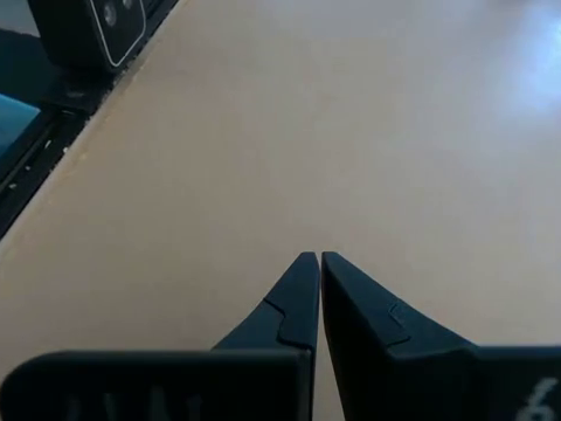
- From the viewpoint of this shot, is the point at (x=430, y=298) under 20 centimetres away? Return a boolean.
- True
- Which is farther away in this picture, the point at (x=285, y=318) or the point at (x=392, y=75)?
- The point at (x=392, y=75).
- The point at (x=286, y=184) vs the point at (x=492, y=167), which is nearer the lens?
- The point at (x=286, y=184).
